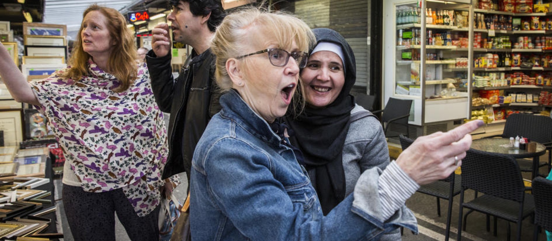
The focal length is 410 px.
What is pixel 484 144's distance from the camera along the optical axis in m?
4.40

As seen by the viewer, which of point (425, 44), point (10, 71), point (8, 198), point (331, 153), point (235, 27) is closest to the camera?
point (235, 27)

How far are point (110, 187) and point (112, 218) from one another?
0.19 m

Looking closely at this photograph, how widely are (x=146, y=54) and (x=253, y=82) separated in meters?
1.24

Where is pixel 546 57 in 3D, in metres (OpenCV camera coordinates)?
(5.46, -1.27, 8.30)

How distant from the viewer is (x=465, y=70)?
7621 mm

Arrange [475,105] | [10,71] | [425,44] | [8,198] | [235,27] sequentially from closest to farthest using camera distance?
[235,27] → [10,71] → [8,198] → [425,44] → [475,105]

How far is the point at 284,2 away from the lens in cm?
877

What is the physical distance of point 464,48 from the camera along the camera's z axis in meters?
7.42

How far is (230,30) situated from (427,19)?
6.23m

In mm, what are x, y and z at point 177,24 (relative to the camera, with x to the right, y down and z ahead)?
(-476, -465, 1989)

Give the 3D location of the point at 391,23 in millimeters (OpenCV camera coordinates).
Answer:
(1938, -1623, 6910)

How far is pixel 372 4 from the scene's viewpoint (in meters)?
7.03

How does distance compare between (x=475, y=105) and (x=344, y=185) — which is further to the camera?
(x=475, y=105)

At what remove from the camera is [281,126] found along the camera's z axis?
4.14 ft

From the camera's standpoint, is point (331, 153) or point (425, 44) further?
point (425, 44)

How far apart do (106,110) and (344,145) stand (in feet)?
4.68

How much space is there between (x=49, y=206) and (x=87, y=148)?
2.12 feet

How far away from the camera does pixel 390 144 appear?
693 centimetres

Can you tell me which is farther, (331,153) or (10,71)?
(10,71)

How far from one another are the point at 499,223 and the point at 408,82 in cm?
330

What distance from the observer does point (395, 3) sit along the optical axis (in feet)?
22.2

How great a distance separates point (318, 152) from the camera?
1.62m
